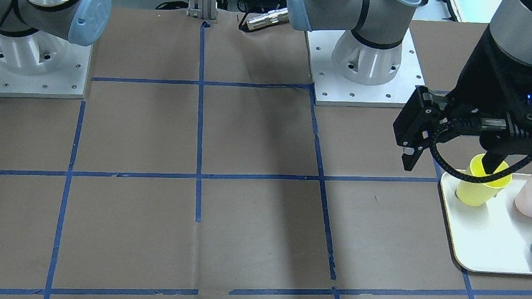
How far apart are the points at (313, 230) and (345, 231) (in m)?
0.059
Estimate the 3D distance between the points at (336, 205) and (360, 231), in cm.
6.7
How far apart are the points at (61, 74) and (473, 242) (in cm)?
89.7
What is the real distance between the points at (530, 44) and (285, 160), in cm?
62.8
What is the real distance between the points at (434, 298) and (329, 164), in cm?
32.1
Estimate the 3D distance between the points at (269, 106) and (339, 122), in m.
0.152
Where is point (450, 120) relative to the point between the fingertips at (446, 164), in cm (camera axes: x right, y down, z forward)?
-2.7, -3.4, -7.5
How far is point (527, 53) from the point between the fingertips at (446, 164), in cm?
18.3
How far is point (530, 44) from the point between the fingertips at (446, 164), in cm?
19.1
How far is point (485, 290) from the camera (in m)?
0.878
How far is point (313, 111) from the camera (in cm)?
106.6
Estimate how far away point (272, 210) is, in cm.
94.0
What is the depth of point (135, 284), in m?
0.855
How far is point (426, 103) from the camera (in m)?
0.463
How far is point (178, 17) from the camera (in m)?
1.180
